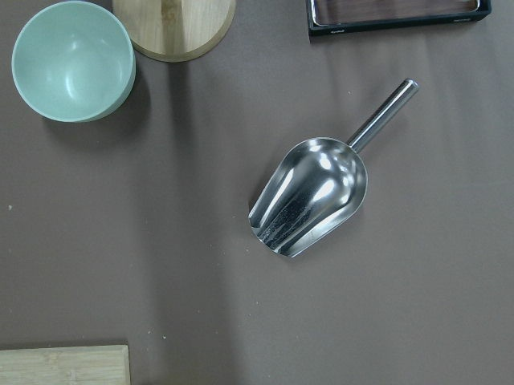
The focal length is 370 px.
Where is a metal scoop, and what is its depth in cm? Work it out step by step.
Location: (315, 190)
Edge pixels: (262, 241), (418, 85)
Size in the image = √((418 - 262)² + (241 - 85)²) = 221 px
True size ≈ 23.5 cm
Depth = focal length × true size / size in the image = 370 × 23.5 / 221 = 39.3 cm
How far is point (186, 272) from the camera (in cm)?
43.6
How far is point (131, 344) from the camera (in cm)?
43.5
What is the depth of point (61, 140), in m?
0.45
